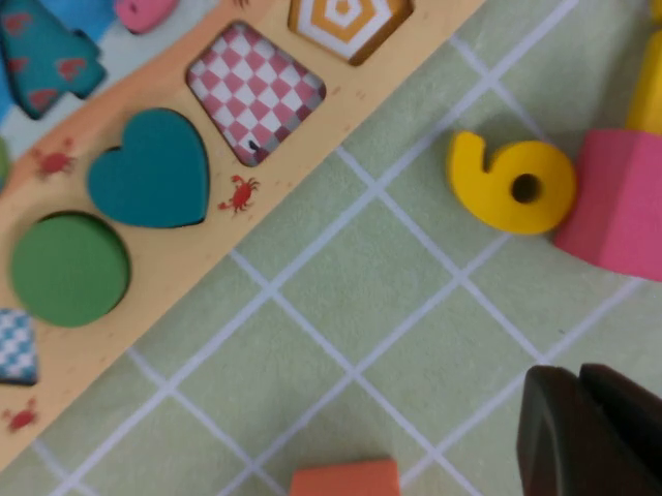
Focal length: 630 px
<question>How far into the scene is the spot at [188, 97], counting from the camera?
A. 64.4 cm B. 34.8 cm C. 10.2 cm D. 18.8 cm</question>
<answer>D</answer>
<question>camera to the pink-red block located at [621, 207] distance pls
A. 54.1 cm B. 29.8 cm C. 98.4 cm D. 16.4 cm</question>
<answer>D</answer>
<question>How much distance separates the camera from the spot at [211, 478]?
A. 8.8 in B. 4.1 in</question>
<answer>A</answer>
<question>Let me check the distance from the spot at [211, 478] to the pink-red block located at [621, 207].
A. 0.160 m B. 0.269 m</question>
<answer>A</answer>
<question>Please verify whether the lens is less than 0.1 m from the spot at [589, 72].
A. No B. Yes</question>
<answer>A</answer>
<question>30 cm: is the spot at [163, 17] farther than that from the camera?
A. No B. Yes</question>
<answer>A</answer>
